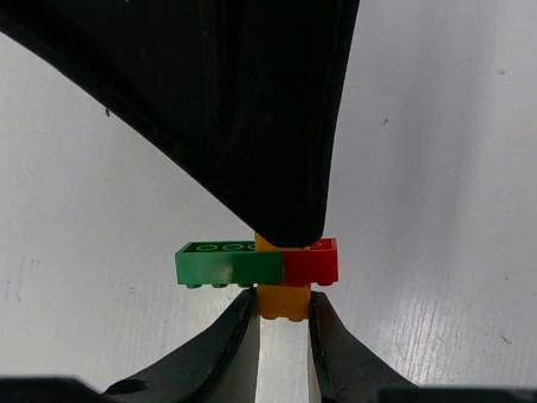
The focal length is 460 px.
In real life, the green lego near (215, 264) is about 3 centimeters long.
